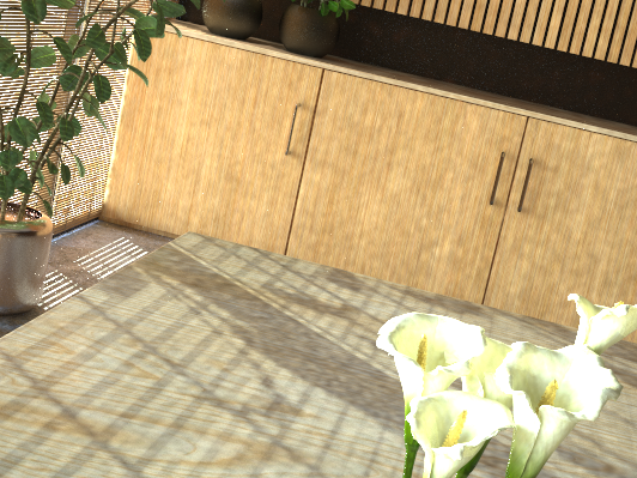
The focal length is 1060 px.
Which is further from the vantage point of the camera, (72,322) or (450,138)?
(450,138)

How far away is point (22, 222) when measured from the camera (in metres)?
4.74

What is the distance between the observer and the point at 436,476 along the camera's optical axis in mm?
1024

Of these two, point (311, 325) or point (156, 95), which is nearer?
point (311, 325)

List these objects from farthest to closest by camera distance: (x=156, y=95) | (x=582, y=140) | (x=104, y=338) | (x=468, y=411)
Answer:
(x=156, y=95) → (x=582, y=140) → (x=104, y=338) → (x=468, y=411)

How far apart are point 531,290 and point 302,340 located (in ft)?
13.3

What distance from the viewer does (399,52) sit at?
6.95m

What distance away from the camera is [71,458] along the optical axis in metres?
1.69

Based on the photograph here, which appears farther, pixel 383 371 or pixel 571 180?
pixel 571 180

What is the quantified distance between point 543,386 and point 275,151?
17.8ft

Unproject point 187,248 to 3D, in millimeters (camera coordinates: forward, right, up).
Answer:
(2990, -361, -25)

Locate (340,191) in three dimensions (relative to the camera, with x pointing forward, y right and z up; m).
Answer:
(6.38, 0.13, 0.29)

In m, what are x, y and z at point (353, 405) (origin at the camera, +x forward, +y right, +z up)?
(2.12, 0.07, -0.33)

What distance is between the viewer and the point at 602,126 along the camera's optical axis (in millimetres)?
6113

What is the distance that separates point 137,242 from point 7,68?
87.6 inches

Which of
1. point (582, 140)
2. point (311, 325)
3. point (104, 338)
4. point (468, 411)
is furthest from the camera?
point (582, 140)

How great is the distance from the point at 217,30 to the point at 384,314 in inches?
162

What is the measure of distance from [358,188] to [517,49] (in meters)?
1.47

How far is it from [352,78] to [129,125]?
141cm

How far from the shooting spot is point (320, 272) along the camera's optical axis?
3026mm

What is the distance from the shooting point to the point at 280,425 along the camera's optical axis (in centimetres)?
195

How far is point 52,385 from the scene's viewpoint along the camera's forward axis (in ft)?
6.36

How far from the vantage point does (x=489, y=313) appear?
2968 mm
